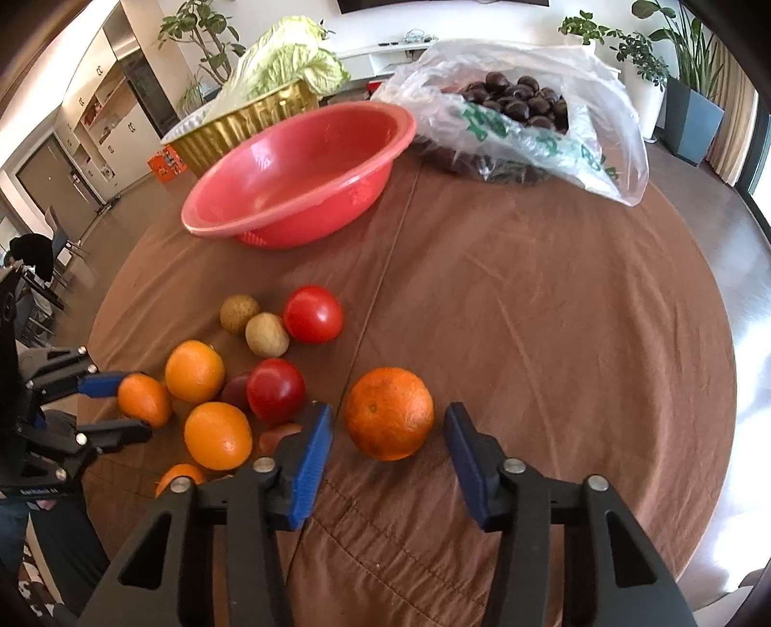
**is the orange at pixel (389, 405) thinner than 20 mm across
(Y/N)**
N

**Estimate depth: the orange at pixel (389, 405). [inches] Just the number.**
4.2

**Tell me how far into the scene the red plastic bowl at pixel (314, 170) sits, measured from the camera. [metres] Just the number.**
0.255

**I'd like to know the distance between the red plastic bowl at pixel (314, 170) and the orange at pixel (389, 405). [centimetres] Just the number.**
25.1

